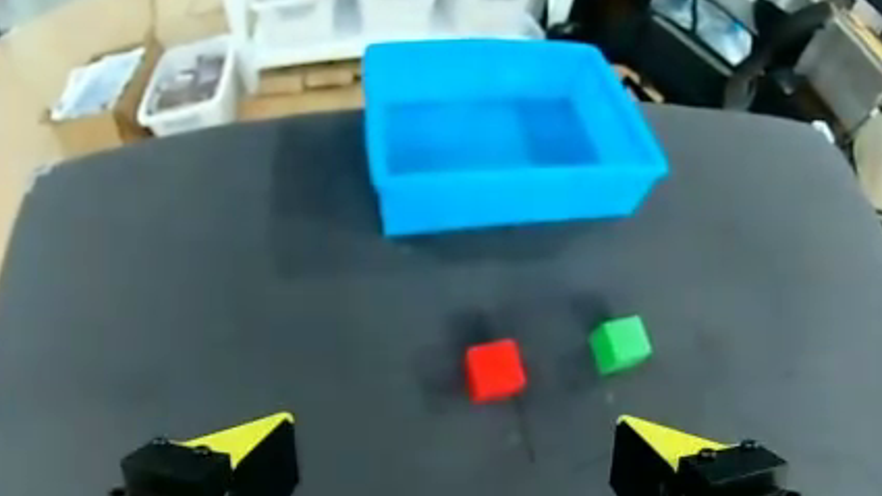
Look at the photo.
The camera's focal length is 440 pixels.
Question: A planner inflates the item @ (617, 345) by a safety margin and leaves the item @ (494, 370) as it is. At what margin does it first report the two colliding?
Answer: 64 millimetres

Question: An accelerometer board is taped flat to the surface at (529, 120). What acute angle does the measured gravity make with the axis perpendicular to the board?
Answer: 2 deg

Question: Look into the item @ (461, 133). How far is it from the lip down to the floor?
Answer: 70 millimetres

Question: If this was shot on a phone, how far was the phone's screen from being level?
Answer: 31 deg

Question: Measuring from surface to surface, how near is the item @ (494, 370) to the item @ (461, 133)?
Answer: 97 millimetres

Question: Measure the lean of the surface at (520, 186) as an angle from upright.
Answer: 5 deg

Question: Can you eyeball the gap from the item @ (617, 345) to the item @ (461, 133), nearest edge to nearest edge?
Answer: 94 millimetres

